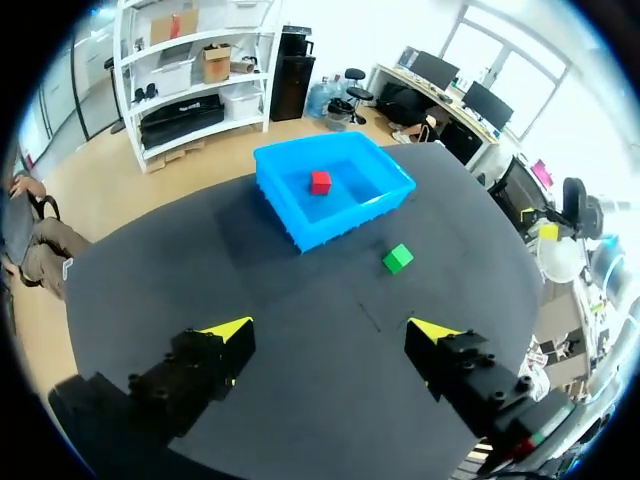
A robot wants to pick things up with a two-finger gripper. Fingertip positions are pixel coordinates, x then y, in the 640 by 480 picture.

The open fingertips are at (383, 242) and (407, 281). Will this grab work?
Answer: Yes

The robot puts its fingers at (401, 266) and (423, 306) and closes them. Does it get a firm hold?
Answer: No

